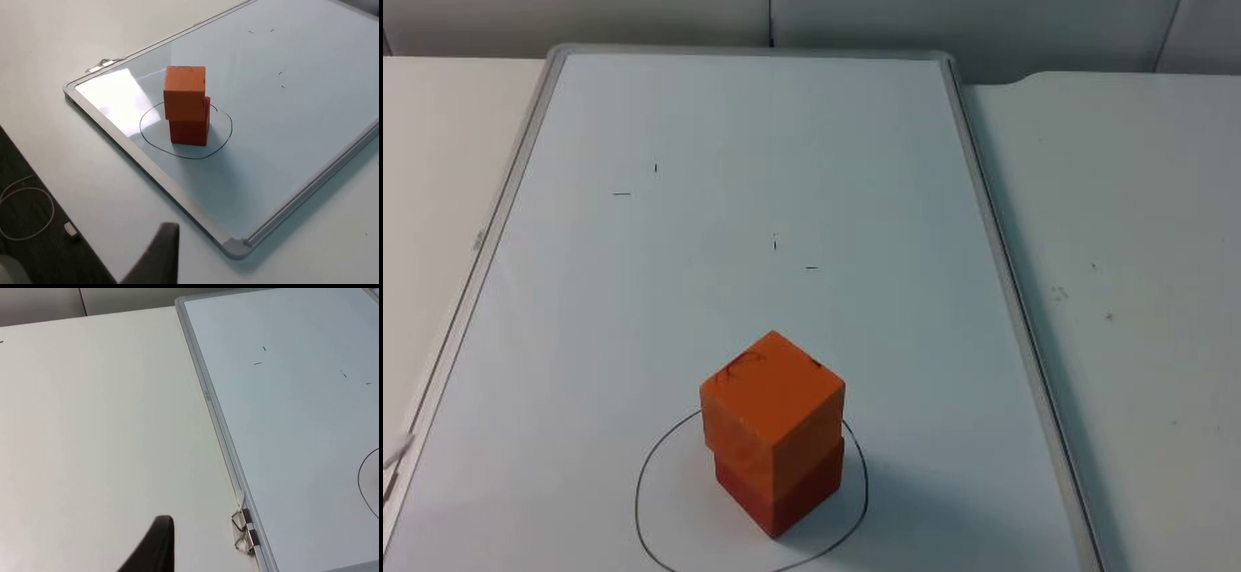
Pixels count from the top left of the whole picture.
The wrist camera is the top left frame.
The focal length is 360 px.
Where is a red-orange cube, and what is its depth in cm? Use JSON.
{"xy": [190, 130], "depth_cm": 48.2}
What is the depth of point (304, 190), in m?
0.459
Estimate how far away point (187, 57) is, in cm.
64.6
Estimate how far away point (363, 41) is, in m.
0.677
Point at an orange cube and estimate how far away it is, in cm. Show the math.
Pixel: (185, 92)
Opposite edges: (184, 66), (184, 120)
Span in pixels = 120 - 66 = 54 px
Actual span ~ 6.8 cm
Depth = focal length * actual span / span in pixels = 360 * 6.8 / 54 = 45.3 cm
